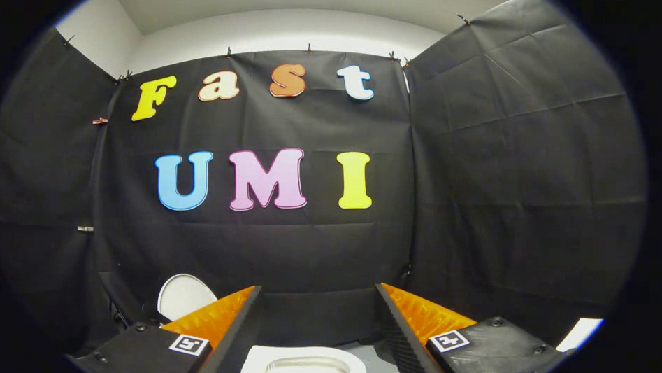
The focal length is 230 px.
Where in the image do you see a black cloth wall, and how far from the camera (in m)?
(299, 249), 1.01m

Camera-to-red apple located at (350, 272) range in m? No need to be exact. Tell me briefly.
No red apple in view, so I can't say.

